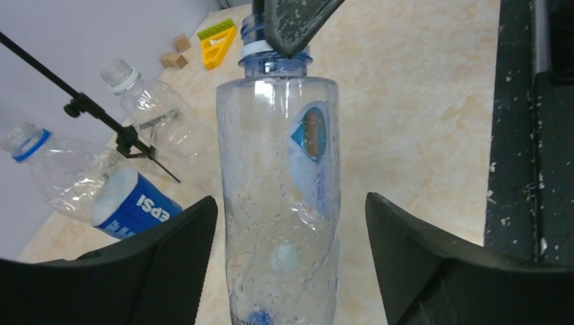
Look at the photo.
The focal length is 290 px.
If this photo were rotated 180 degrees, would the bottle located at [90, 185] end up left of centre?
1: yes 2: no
2
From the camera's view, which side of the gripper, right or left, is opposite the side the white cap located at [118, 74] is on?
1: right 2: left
1
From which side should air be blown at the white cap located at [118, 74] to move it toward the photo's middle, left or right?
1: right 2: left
2
